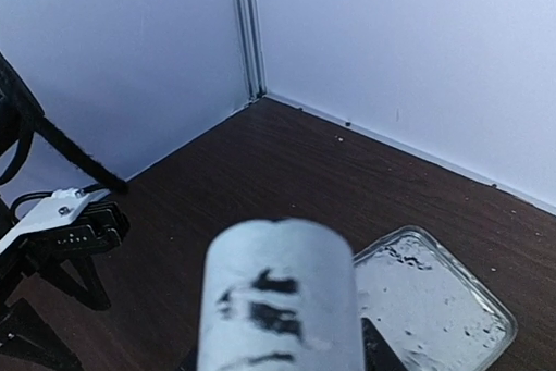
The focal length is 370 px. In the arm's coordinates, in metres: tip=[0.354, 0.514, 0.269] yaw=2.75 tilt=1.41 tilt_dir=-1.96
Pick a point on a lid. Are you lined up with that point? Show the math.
Lid: at (425, 314)
Going straight down, the gripper lands at: (291, 335)
Error right in the picture ≈ 0.120 m
Error up in the picture ≈ 0.128 m
Picture right, in the arm's axes = (cos(yaw), sin(yaw)) = (cos(2.75), sin(2.75)) = (-0.924, 0.382)
Picture up, in the arm's axes = (-sin(yaw), cos(yaw)) = (-0.382, -0.924)
Move = error right × picture right + error up × picture up = 0.120 × (-0.924, 0.382) + 0.128 × (-0.382, -0.924) = (-0.160, -0.072) m
New position = tip + move = (0.354, 0.514) + (-0.160, -0.072) = (0.194, 0.442) m
Distance to move = √((-0.160)² + (-0.072)²) = 0.175 m
Lined up (within 0.02 m)? 0.175 ≥ 0.02, so no
